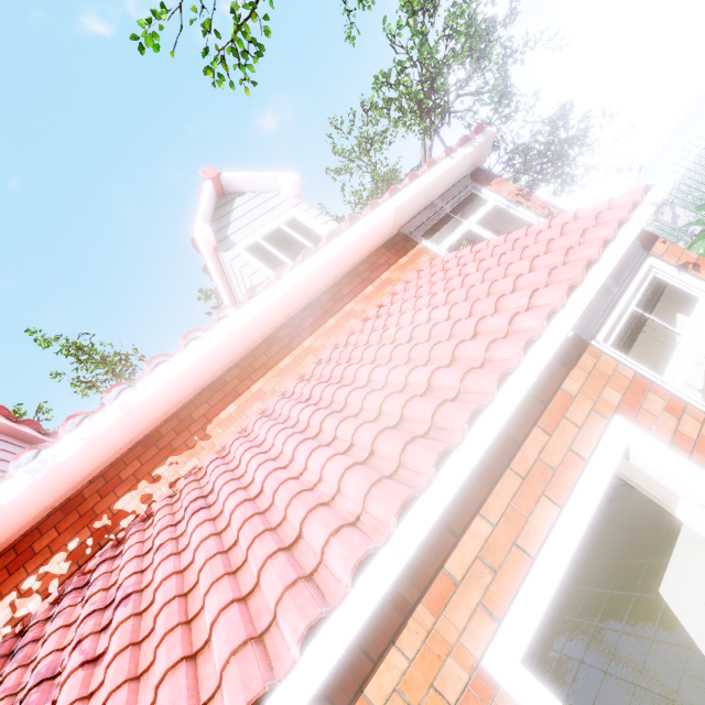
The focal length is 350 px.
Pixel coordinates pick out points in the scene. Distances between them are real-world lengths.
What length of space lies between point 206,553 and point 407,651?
1.48 metres

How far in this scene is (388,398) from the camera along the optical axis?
2.80m

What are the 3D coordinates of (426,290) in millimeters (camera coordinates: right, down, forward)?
(967, -809, 4582)

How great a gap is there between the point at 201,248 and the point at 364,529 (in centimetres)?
566

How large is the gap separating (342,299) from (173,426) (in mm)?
2981

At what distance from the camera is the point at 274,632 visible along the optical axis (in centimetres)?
170

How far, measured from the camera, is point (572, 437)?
2.37 metres

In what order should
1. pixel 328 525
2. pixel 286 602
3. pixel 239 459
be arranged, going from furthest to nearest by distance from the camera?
pixel 239 459
pixel 328 525
pixel 286 602

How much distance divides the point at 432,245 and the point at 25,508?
648cm

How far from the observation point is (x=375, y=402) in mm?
2875

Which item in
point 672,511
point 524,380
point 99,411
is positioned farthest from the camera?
point 672,511

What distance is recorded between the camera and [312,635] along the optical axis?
1595mm

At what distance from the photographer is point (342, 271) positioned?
572 cm

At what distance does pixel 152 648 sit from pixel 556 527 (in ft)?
8.18

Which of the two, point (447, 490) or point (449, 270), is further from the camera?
point (449, 270)

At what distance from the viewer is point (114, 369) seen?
17234 millimetres

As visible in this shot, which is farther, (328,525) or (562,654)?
(562,654)

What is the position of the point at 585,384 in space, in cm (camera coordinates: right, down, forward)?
(170, 24, 257)

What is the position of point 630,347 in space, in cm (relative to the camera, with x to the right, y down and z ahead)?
(230, -4, 292)

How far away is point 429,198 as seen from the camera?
6578 mm

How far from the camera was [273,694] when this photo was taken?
1477 millimetres

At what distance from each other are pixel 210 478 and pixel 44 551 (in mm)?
1992

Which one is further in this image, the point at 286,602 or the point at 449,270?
the point at 449,270
